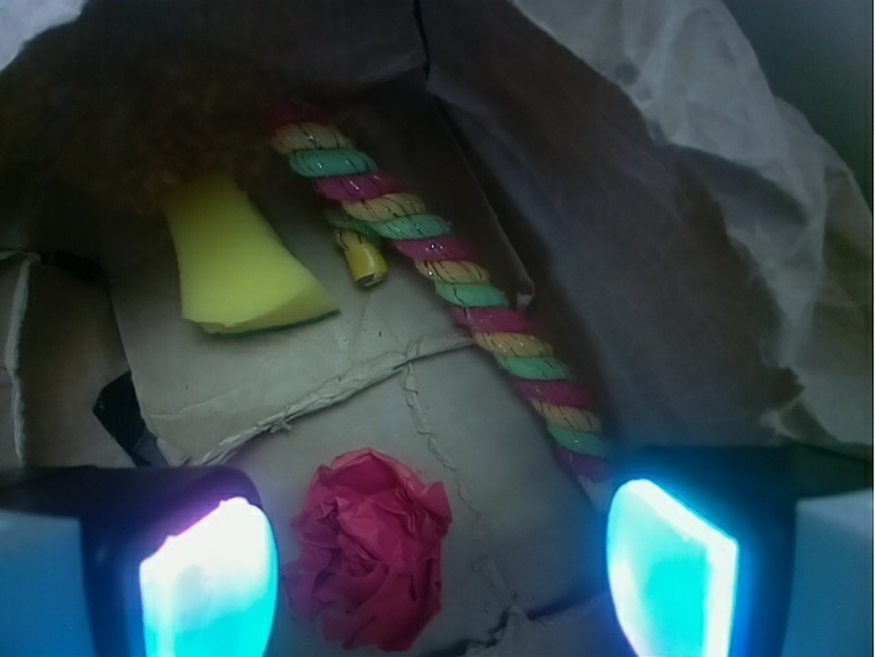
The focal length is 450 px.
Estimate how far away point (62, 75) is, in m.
0.112
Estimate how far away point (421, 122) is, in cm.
18.8
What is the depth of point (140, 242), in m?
0.184
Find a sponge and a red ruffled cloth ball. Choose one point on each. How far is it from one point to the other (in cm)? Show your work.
Sponge: at (244, 284), depth ≈ 15.5 cm
Red ruffled cloth ball: at (372, 526), depth ≈ 13.7 cm
Difference in the image plane ≈ 8.9 cm
Depth difference = 15.5 − 13.7 = 1.8 cm
Total distance = √(difference in the image plane² + depth difference²) = √(8.9² + 1.8²) = 9.1 cm
